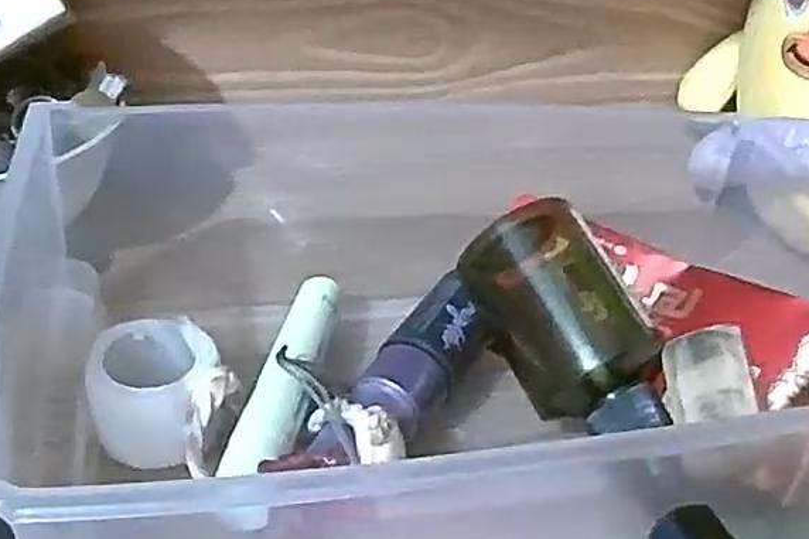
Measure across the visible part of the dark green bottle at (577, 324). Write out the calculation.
True size ≈ 3.9 cm
Edge pixels: (512, 368), (627, 291)
Apparent size = sqrt((627 - 512)^2 + (368 - 291)^2) = 138 px
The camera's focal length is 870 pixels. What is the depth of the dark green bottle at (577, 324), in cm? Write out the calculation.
Distance = focal length * true size / apparent size = 870 * 3.9 / 138 = 24.6 cm
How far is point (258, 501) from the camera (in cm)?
13.8
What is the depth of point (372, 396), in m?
0.235
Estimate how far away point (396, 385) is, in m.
0.237
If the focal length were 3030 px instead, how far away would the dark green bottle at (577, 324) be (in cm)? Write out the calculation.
Distance = focal length * true size / apparent size = 3030 * 3.9 / 138 = 85.6 cm
